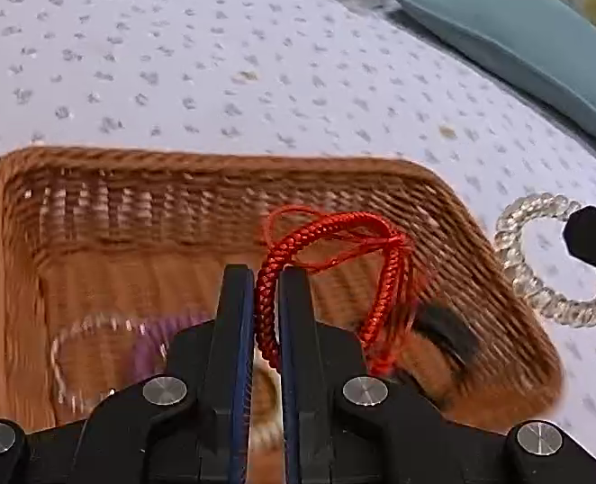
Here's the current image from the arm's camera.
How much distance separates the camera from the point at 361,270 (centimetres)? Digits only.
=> 36.7
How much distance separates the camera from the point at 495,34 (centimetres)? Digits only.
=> 68.3
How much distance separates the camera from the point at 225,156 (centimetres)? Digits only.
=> 31.3
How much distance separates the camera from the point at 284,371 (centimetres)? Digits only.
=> 9.4
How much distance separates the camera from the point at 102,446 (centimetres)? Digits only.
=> 7.1
